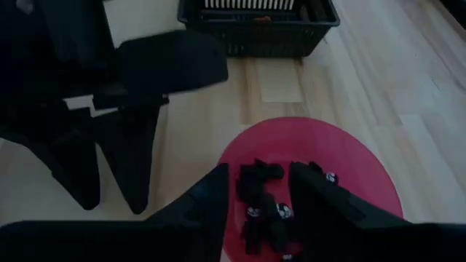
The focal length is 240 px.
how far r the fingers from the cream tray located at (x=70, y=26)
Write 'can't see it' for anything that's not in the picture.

can't see it

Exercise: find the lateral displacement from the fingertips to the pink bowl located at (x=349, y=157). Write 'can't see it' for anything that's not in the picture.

Right by 7.4 cm.

